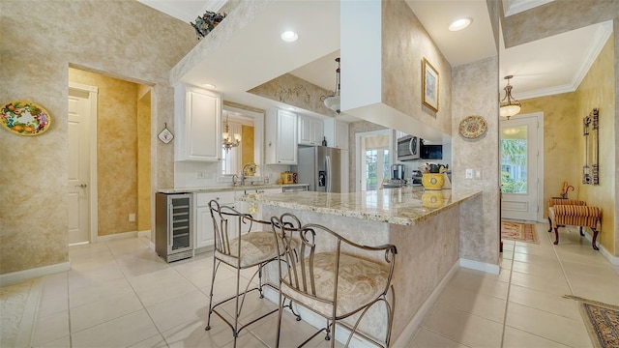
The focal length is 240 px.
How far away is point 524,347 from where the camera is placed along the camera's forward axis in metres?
1.52

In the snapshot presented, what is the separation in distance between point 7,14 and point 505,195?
8482mm

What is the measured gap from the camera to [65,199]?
9.07ft

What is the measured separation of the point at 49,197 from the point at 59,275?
850 millimetres

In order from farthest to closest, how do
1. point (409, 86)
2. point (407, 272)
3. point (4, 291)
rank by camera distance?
point (4, 291) → point (409, 86) → point (407, 272)

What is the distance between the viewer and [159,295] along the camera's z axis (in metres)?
2.17

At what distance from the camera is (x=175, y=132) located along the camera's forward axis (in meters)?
3.51

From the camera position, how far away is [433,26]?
2.08 metres

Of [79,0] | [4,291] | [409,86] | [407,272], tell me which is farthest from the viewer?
[79,0]

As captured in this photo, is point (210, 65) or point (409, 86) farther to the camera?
point (210, 65)

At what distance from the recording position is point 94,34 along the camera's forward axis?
116 inches

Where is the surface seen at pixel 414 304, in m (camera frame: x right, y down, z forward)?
(0.73, 0.91, 1.70)

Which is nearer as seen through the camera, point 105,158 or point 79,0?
point 79,0

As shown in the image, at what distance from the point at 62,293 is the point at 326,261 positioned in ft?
8.39

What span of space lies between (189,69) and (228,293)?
8.64 ft

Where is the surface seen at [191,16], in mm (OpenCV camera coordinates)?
(-1805, -2395, 3725)

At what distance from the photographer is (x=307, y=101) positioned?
482 centimetres

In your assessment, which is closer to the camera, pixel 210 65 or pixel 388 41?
pixel 388 41

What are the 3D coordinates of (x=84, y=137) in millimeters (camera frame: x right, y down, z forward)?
(-3448, -556, 3748)

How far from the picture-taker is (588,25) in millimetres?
2805

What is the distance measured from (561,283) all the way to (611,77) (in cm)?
257

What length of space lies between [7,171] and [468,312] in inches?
175

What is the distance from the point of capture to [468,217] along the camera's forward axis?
2857 mm
